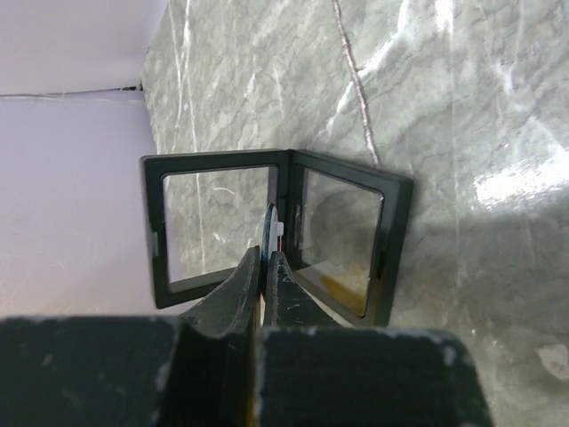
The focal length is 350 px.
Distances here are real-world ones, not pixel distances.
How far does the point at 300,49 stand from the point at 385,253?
0.107m

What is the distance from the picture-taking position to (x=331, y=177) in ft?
0.522

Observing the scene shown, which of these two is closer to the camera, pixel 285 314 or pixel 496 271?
pixel 285 314

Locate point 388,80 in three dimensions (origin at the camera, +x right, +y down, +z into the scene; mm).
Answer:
(41, -52, 134)

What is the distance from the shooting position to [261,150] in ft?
0.531

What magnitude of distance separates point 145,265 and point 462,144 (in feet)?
1.274

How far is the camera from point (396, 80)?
0.131 meters

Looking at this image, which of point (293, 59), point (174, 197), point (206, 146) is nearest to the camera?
point (293, 59)

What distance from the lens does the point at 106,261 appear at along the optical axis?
1.305 feet

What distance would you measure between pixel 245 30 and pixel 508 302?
0.193 metres

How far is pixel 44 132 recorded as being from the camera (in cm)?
36.8

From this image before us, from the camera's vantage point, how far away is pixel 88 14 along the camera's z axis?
0.299 m

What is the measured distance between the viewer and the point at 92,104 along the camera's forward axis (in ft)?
1.308

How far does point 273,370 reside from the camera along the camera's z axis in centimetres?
3.1

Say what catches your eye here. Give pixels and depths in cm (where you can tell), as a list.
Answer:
- brooch [272, 222]
- open black case [218, 158]: 14.9 cm

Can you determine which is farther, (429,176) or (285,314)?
(429,176)

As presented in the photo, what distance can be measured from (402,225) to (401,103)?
0.046 metres

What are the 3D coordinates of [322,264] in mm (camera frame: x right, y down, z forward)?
(20, 25, 179)
